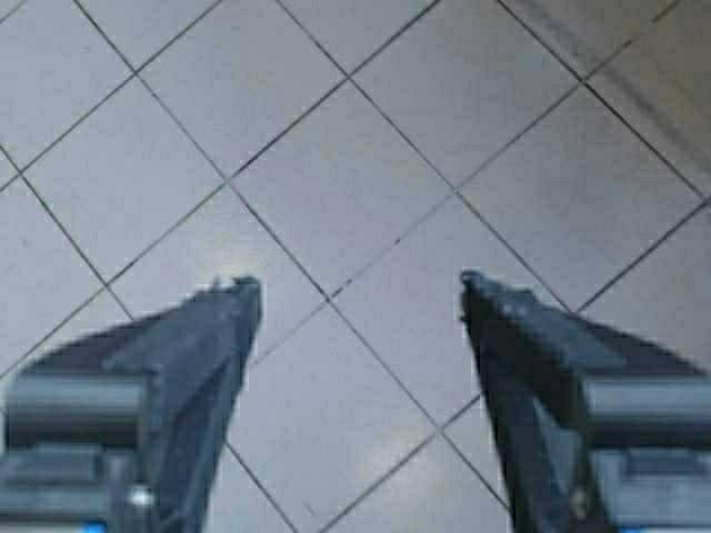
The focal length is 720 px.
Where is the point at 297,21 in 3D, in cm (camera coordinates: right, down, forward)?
(-16.8, -42.7, 133.8)

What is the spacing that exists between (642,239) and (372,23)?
61.9 cm

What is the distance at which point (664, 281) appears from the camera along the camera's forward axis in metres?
1.185

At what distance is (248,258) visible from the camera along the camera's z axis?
4.140 ft

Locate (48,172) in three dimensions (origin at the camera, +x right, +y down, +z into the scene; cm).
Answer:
(-63.0, -14.1, 132.4)

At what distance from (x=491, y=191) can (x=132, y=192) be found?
2.133ft

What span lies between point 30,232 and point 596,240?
3.349 ft

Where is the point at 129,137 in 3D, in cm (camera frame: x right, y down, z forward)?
(-47.9, -20.7, 132.4)

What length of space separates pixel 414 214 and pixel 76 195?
2.052ft

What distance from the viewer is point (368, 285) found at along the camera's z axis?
1.235 m

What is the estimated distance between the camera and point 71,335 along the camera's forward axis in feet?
4.219

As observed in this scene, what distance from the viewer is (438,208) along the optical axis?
1.251 metres

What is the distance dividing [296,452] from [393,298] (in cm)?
30.6

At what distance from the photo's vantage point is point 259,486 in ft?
3.892

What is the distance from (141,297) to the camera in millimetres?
1262

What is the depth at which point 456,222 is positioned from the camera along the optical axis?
124.2 cm

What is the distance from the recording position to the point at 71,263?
4.267ft

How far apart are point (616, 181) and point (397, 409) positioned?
53.7 cm
